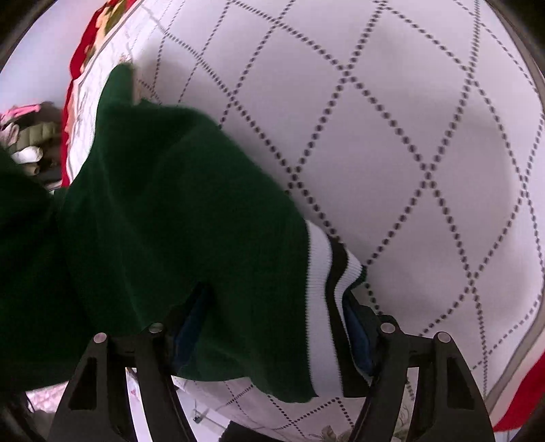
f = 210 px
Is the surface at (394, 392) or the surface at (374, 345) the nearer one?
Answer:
the surface at (394, 392)
